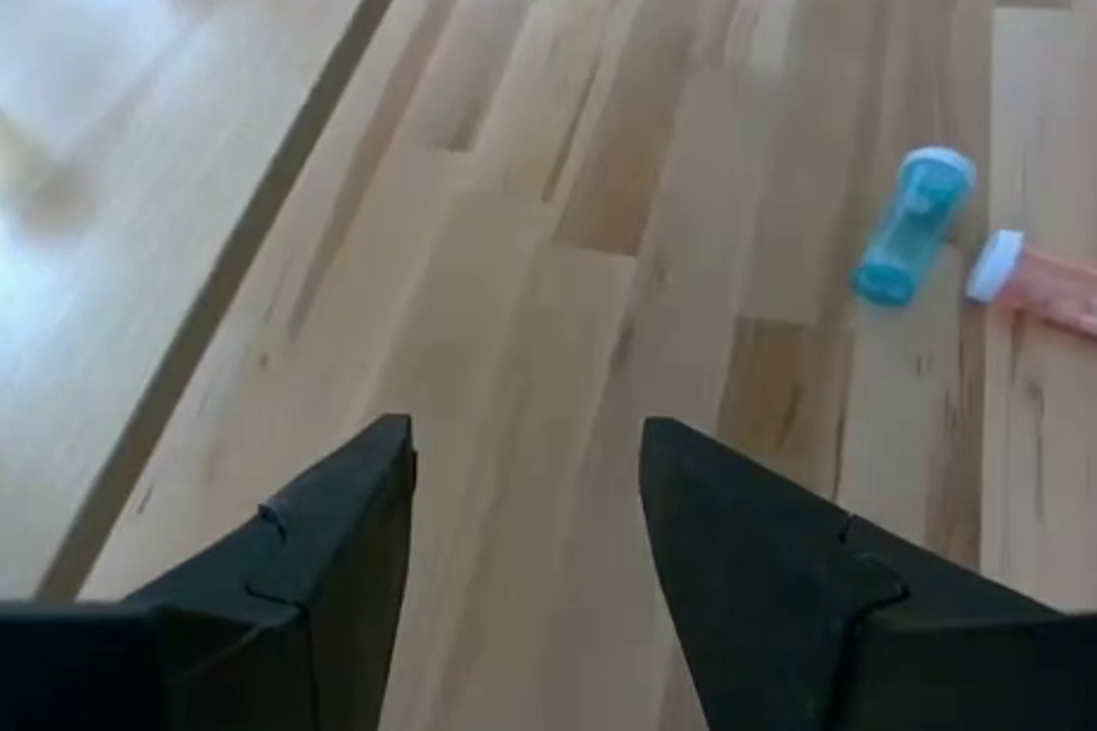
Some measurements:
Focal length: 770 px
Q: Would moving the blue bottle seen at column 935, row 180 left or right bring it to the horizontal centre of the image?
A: Left.
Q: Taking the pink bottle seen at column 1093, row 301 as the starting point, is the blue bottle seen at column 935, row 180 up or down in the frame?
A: Up.
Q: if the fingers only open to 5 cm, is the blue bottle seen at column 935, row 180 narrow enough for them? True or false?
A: True.
